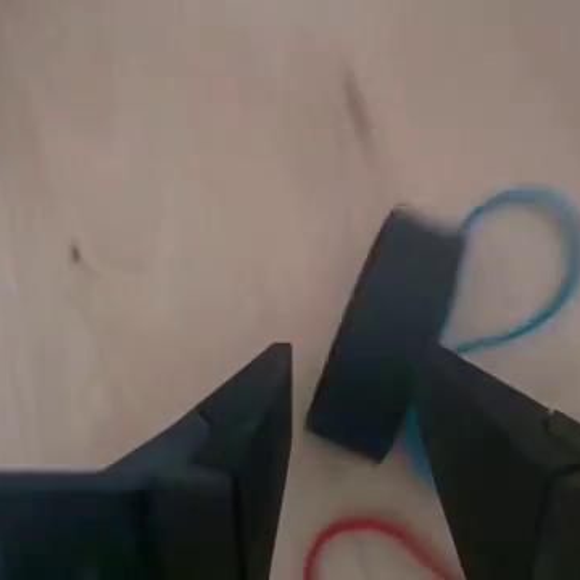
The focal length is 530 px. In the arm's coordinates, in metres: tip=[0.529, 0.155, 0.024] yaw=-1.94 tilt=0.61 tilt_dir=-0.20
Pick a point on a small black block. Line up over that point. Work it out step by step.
Small black block: pixel (384, 329)
Where the gripper would land: (354, 381)
Error right in the image: about 0.006 m
Error up in the image: about 0.011 m
Image right, in the arm's axes = (cos(yaw), sin(yaw)) = (cos(-1.94), sin(-1.94)) = (-0.361, -0.933)
Image up, in the arm's axes = (-sin(yaw), cos(yaw)) = (0.933, -0.361)
Move = error right * image right + error up * image up = 0.006 * (-0.361, -0.933) + 0.011 * (0.933, -0.361) = (0.008, -0.010) m
New position = tip + move = (0.529, 0.155) + (0.008, -0.010) = (0.537, 0.145) m
Distance to move = sqrt(0.008^2 + (-0.010)^2) = 0.013 m
Lined up before the move (within 0.02 m)? 0.013 < 0.02, so yes
